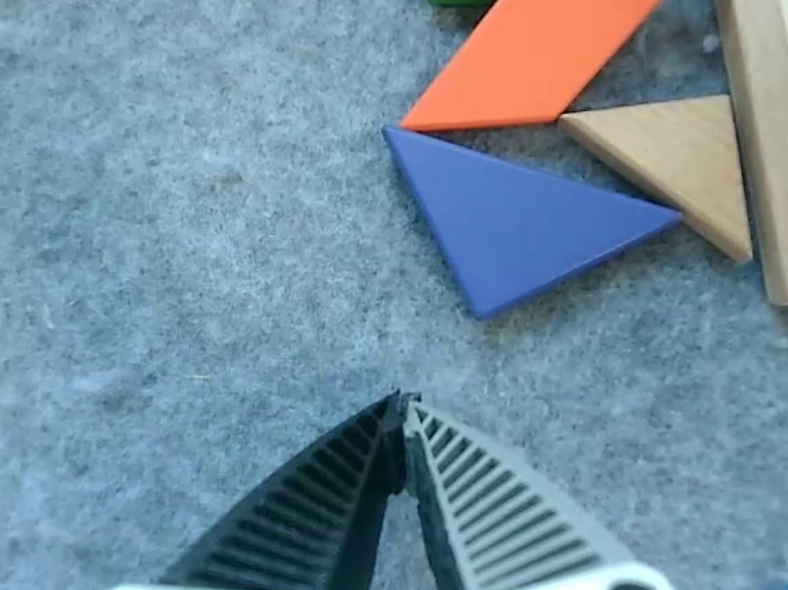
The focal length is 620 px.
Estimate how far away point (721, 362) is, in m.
0.128
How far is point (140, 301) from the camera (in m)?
0.144
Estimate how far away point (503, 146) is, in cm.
13.8
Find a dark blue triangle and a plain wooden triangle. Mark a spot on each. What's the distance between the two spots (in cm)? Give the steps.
Dark blue triangle: at (530, 224), depth ≈ 12.6 cm
Plain wooden triangle: at (678, 155), depth ≈ 12.5 cm
Difference in the image plane ≈ 3.2 cm
Depth difference = 12.6 - 12.5 = 0.1 cm
Total distance = sqrt(difference in the image plane^2 + depth difference^2) = sqrt(3.2^2 + 0.1^2) = 3.2 cm
